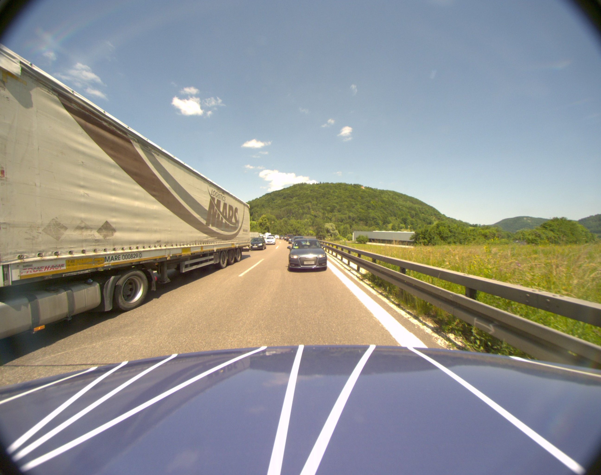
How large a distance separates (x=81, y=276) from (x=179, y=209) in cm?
343

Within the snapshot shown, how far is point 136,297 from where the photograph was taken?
4.97 meters

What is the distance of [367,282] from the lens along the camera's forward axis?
716 cm

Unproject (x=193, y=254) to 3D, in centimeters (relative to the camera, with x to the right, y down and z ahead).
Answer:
(-380, 52, 742)

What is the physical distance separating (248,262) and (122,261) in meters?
9.12

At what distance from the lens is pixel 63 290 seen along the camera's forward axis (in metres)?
3.73

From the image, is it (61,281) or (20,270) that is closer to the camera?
(20,270)

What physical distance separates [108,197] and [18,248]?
1658 millimetres

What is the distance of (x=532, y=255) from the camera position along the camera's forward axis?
12400mm

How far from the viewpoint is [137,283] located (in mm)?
4907

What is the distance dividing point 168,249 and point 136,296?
1.50 meters

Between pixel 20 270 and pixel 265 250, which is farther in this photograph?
pixel 265 250

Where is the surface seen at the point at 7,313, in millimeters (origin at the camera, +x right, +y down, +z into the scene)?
(-3866, 971, 2773)

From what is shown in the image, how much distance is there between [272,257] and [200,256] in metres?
8.77

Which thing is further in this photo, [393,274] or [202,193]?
[202,193]

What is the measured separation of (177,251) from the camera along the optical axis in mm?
6459

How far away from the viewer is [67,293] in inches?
143

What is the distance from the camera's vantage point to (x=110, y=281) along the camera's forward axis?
4285mm

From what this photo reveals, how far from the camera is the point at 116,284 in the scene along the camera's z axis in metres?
4.30

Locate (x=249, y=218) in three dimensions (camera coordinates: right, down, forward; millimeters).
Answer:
(-3945, -1623, 15866)

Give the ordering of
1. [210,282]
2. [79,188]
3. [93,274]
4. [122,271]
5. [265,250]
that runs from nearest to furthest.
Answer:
[79,188] < [93,274] < [122,271] < [210,282] < [265,250]

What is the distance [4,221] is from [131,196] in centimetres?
220

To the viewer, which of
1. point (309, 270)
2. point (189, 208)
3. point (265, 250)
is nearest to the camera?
point (189, 208)
